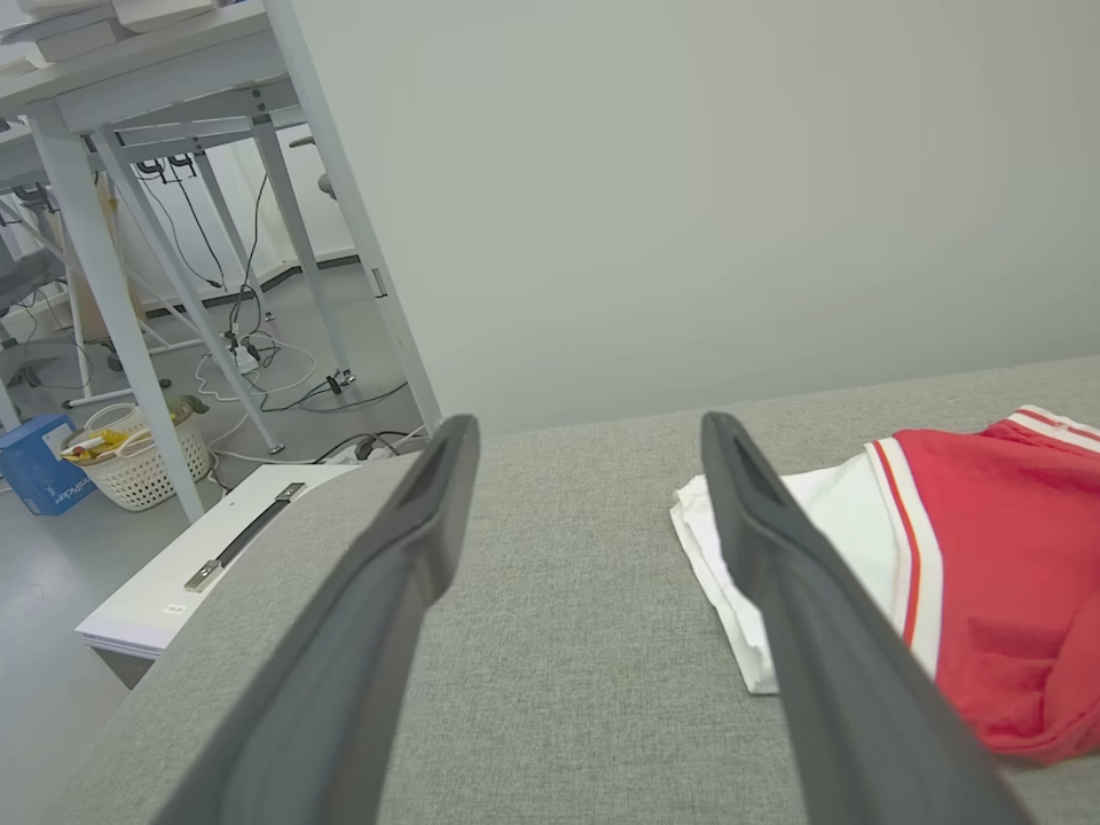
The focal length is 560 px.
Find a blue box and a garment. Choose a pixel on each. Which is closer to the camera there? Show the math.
Blue box: pixel (50, 482), depth: about 118.4 cm
Garment: pixel (1085, 591), depth: about 20.9 cm
Compare the depths: 20.9 < 118.4
Closer to the camera: garment
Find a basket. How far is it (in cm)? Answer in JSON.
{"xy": [127, 471], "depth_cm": 108.4}
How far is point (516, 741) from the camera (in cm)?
22.3
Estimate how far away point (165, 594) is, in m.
0.65
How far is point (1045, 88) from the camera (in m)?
0.45
